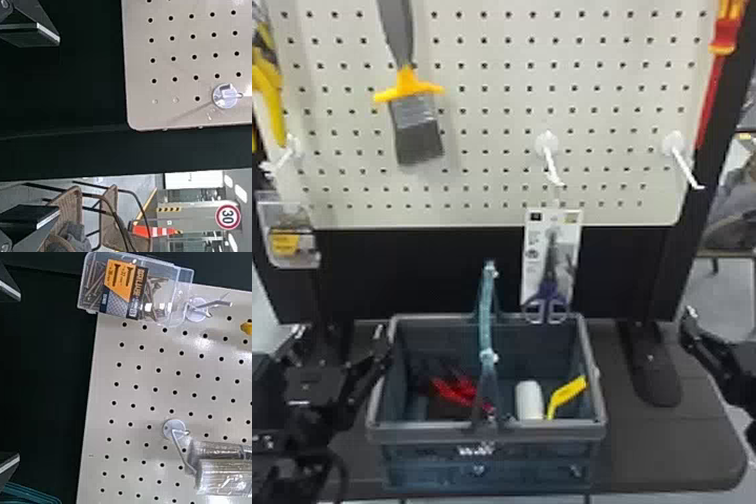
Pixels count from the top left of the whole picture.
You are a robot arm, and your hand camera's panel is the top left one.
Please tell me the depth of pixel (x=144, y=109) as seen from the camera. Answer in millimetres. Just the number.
327
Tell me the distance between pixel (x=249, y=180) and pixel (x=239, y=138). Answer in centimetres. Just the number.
320.7
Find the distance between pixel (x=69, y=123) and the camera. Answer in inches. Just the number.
15.7
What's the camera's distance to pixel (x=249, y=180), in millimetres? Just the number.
3045
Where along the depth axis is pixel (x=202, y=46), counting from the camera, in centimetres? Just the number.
31.2
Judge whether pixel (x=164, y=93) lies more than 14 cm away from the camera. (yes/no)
Yes
